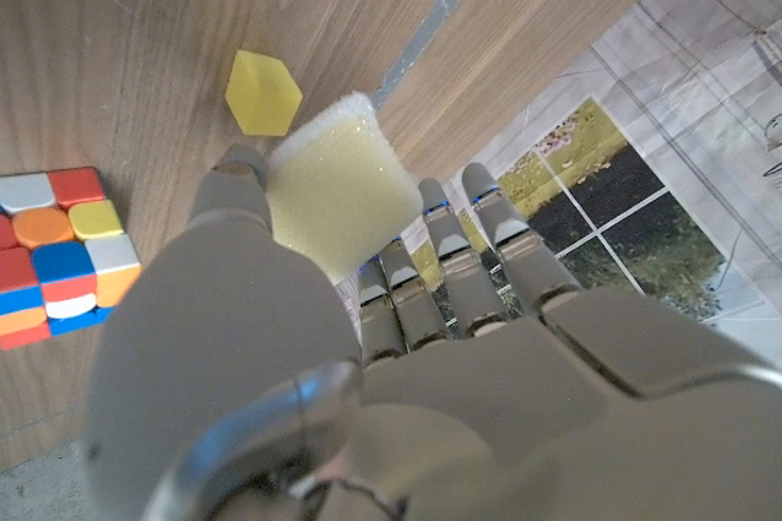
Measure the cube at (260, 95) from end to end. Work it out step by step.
True span ≈ 3.6 cm
Edge pixels: (227, 87), (299, 106)
Span in pixels = sqrt((299 - 227)^2 + (106 - 87)^2) = 74 px
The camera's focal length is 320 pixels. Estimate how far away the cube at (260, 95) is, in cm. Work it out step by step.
Distance from the camera = focal length * true span / span in pixels = 320 * 3.6 / 74 = 15.6 cm
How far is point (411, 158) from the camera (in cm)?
35.2
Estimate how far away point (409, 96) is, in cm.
25.7
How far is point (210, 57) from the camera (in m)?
0.15
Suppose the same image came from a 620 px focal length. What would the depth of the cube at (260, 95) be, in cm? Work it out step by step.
Distance from the camera = focal length * true span / span in pixels = 620 * 3.6 / 74 = 30.2 cm
